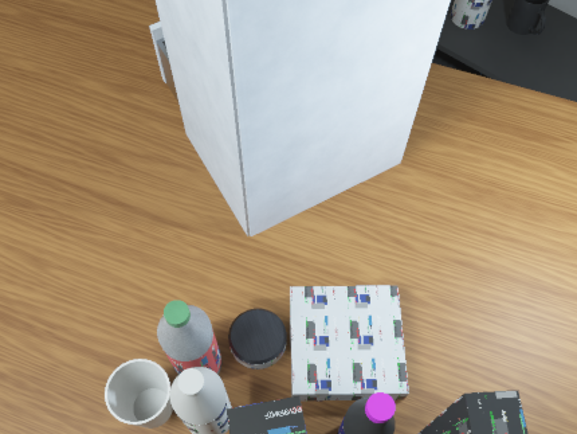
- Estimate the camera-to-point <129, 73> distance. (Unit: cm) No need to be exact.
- 117 cm
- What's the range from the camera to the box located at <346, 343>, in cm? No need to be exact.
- 88 cm
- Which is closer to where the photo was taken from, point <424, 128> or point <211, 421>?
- Point <211, 421>
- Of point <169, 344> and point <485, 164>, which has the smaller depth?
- Point <169, 344>
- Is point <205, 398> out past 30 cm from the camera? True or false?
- True
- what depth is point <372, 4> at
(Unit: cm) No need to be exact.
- 71 cm
